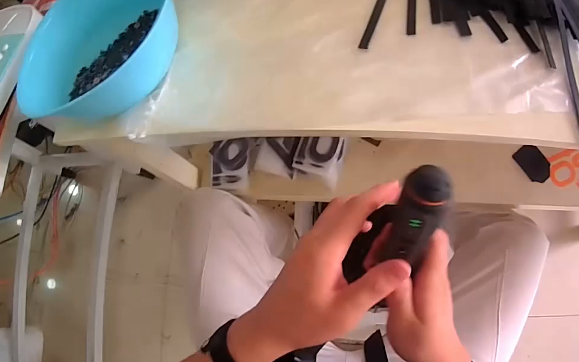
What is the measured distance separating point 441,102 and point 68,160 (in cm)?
119.3

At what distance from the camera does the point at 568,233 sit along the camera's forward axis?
89.4 centimetres

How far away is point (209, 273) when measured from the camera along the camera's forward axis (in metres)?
0.547

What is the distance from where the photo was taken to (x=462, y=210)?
0.719 m

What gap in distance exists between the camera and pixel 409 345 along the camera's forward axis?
0.880 ft

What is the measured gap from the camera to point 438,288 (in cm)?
26.7

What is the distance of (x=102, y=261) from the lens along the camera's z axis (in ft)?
3.256

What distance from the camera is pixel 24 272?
1080mm

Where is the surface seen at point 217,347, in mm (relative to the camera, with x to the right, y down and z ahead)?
(-64, 141, 286)

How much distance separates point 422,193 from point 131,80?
11.54 inches

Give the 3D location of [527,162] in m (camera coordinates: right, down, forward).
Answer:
(0.471, -0.044, 0.621)

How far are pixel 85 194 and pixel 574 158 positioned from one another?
1571 mm

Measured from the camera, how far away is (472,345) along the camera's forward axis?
1.387 feet

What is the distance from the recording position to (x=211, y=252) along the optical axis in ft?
1.835

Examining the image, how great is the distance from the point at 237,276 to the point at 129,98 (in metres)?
0.310

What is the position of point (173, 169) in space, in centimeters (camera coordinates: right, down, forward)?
(-21.6, -2.2, 66.3)
